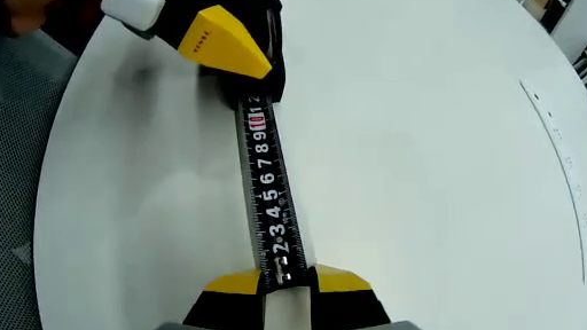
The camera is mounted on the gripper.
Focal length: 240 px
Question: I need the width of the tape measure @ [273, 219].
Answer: 2.3 cm

